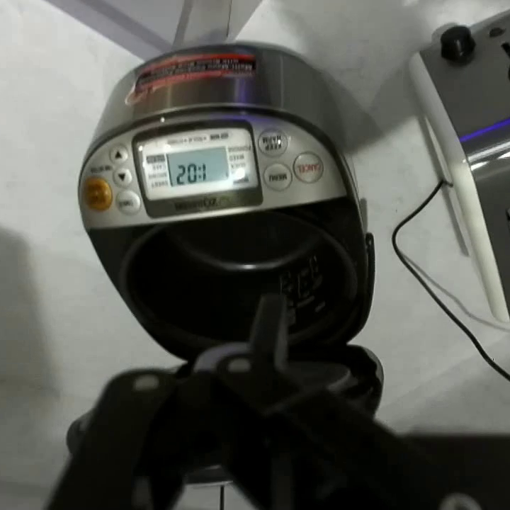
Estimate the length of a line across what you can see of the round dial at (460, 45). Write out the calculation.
True size ≈ 2.9 cm
Endpoints: (440, 45), (475, 45)
Size in pixels = 475 - 440 = 35 px
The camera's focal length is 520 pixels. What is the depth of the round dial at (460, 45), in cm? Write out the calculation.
Depth = focal length × true size / size in pixels = 520 × 2.9 / 35 = 43.1 cm
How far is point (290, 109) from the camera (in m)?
0.387
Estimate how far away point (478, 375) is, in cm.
91.9
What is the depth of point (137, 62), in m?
0.484
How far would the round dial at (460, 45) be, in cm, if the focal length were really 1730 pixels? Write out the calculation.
Depth = focal length × true size / size in pixels = 1730 × 2.9 / 35 = 143.3 cm
